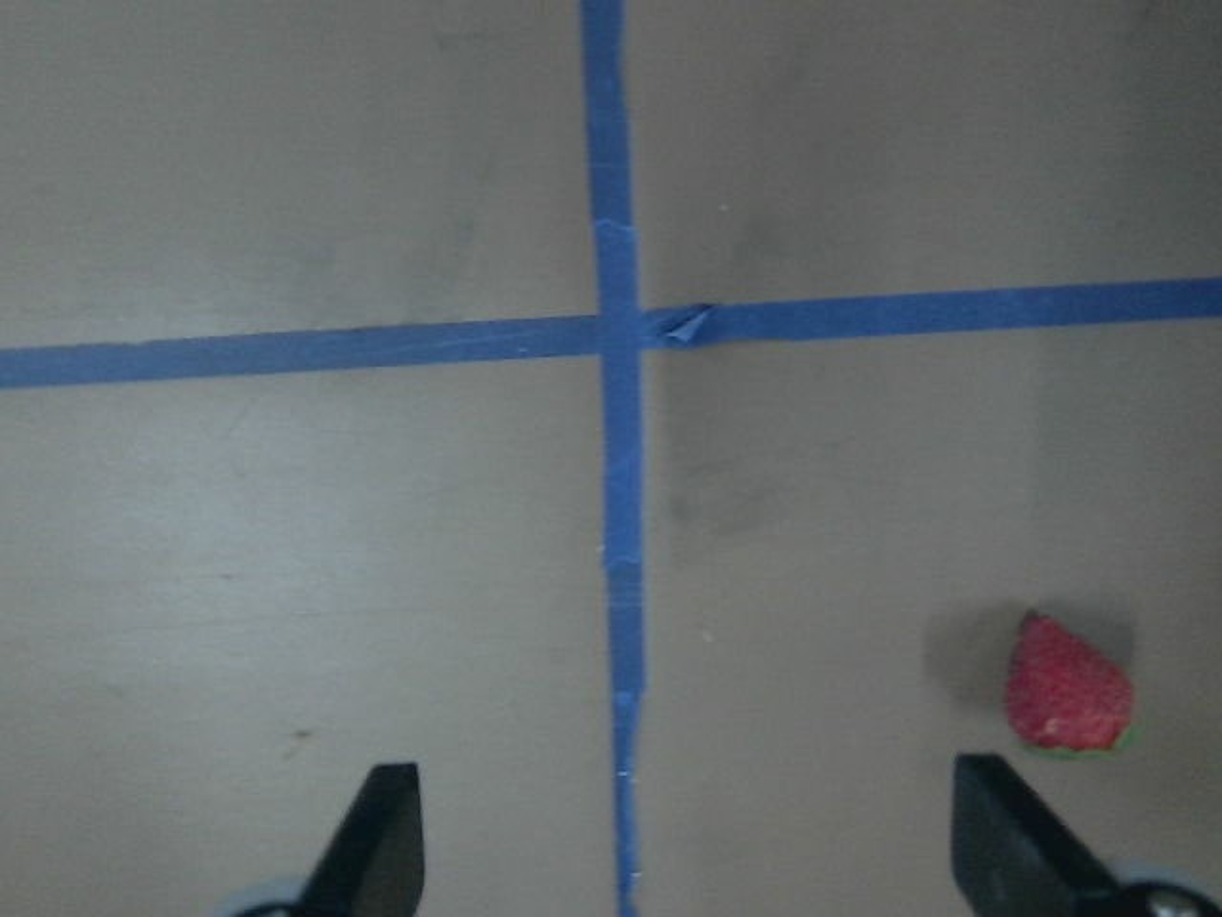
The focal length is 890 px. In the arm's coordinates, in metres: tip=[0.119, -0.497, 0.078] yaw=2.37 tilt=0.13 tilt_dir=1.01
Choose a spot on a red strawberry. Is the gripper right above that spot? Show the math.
Red strawberry: at (1066, 692)
Spot straight below the gripper: (652, 605)
Offset right in the image: about 0.104 m
Offset up in the image: about -0.018 m
Image right, in the arm's axes = (cos(yaw), sin(yaw)) = (cos(2.37), sin(2.37)) = (-0.717, 0.697)
Image up, in the arm's axes = (-sin(yaw), cos(yaw)) = (-0.697, -0.717)
Move = offset right * image right + offset up * image up = 0.104 * (-0.717, 0.697) + (-0.018) * (-0.697, -0.717) = (-0.062, 0.085) m
Goal = tip + move = (0.119, -0.497) + (-0.062, 0.085) = (0.057, -0.412) m
Length of the move = sqrt((-0.062)^2 + 0.085^2) = 0.105 m
Lined up (within 0.02 m)? 0.105 >= 0.02, so no
